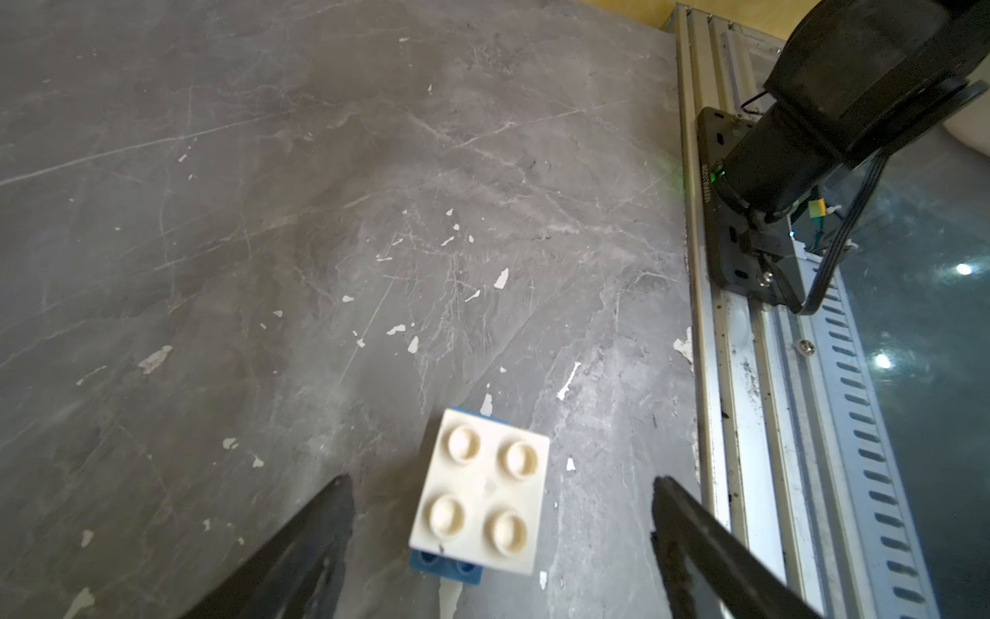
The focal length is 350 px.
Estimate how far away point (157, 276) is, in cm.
19.2
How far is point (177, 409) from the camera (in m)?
0.167
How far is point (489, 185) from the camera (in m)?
0.265
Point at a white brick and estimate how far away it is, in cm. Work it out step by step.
Pixel: (484, 509)
Edge pixels: (426, 477), (541, 505)
Size in pixels = √((541 − 426)² + (505 − 477)²) = 118 px
Physical size ≈ 3.1 cm
Depth = focal length × physical size / size in pixels = 350 × 3.1 / 118 = 9.2 cm
